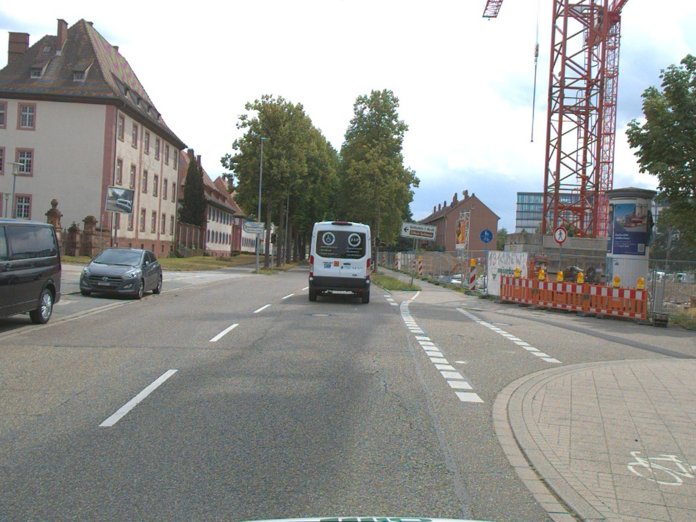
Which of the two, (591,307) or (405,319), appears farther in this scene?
(591,307)

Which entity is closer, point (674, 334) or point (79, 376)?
point (79, 376)

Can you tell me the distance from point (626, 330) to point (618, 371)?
928cm

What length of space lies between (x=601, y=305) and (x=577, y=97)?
1383 centimetres

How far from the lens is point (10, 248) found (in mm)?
12317

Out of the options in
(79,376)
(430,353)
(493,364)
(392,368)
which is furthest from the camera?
(430,353)

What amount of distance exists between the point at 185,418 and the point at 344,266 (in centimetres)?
1545

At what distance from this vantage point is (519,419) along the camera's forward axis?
6716 millimetres

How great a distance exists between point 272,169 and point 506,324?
36632mm

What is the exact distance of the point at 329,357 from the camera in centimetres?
1017

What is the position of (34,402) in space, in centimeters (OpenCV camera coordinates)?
(-312, 134, 695)

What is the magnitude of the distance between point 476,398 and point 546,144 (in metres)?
29.1

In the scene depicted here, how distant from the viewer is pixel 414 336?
1350 cm

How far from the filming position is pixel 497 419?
6.64 metres

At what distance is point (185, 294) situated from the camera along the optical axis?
23949 millimetres

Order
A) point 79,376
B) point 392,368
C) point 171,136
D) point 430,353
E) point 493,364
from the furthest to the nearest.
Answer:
point 171,136
point 430,353
point 493,364
point 392,368
point 79,376

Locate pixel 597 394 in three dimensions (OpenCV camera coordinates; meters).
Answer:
(2.98, 1.52, 8.43)

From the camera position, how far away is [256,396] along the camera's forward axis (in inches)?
293

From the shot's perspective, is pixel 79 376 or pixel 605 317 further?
pixel 605 317

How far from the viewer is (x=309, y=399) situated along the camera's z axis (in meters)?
7.39

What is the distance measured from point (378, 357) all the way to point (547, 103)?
27.7m

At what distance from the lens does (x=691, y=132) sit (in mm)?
23818

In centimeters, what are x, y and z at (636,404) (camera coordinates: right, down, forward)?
(323, 153, 792)
